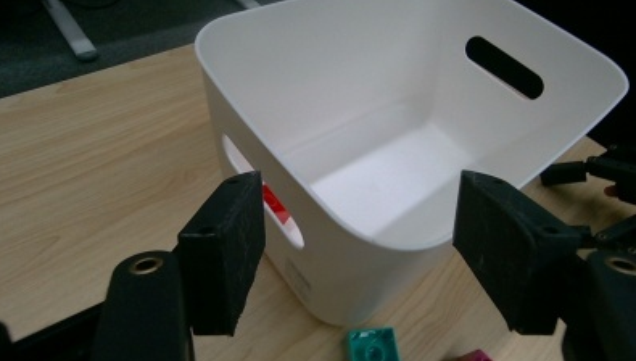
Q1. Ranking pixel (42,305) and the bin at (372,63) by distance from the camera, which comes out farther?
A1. The bin at (372,63)

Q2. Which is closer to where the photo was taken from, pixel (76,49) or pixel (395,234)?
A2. Pixel (395,234)

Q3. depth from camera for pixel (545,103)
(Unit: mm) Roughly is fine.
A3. Approx. 292 millimetres

